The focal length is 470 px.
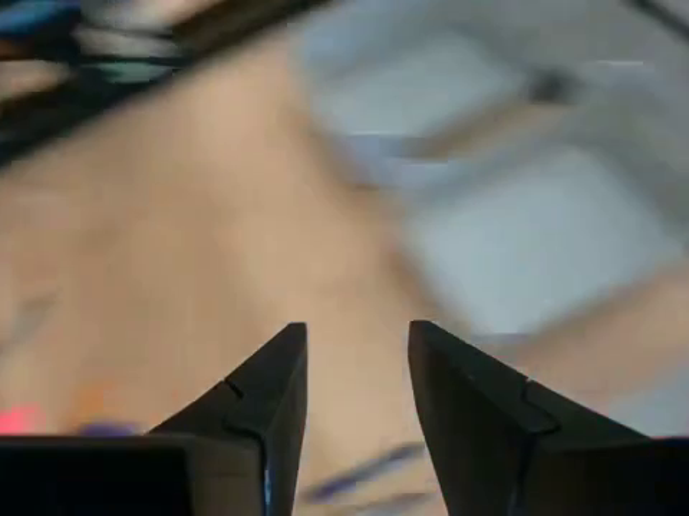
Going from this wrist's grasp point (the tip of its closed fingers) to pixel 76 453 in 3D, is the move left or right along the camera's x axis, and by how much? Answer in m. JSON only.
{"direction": "left", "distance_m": 0.023}

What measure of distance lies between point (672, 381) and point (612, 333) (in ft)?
0.142

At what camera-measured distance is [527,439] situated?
2.35 inches

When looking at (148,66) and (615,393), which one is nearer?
(615,393)

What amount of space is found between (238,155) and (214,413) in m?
0.408

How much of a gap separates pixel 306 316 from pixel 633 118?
12.27 inches

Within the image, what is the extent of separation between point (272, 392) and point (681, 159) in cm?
41.3

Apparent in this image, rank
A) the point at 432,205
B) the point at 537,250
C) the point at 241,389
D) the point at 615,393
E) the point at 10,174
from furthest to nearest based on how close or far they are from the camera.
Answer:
the point at 10,174 → the point at 432,205 → the point at 537,250 → the point at 615,393 → the point at 241,389

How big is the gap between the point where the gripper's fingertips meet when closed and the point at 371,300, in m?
0.254

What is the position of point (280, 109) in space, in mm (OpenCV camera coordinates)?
(-64, -148, 461)

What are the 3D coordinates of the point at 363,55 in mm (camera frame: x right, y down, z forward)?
(18, -193, 444)

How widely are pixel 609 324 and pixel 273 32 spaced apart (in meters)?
0.436

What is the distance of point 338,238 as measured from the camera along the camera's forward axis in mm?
390

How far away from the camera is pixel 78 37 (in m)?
0.446

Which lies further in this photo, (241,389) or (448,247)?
(448,247)

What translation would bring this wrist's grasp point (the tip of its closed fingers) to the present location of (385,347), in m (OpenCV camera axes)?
(0.027, 0.047, 0.236)

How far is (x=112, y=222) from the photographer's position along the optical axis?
0.427m

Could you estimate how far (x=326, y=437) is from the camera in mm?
323

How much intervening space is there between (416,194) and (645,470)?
0.366m

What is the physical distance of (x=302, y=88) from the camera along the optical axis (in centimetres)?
45.3

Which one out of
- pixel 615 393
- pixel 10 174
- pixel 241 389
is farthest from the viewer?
pixel 10 174

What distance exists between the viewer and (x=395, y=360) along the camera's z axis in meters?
0.341

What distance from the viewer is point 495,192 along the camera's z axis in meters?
0.386

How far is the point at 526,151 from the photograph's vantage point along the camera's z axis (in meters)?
0.398

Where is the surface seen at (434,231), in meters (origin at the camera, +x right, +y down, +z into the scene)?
(0.071, -0.021, 0.379)

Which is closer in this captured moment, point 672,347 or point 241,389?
point 241,389

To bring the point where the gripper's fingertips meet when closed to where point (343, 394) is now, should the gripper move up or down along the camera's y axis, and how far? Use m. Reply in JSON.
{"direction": "down", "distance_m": 0.079}
